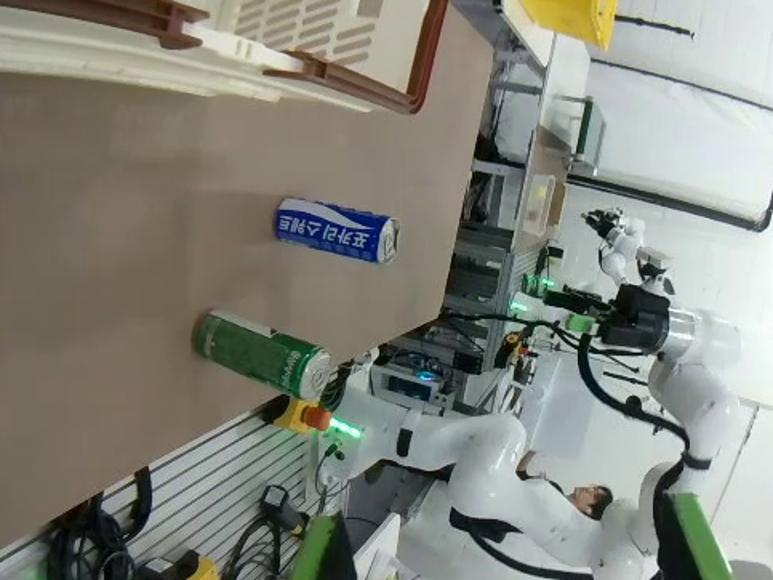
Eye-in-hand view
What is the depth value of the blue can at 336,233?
roughly 0.581m

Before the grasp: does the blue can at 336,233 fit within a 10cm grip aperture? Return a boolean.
true

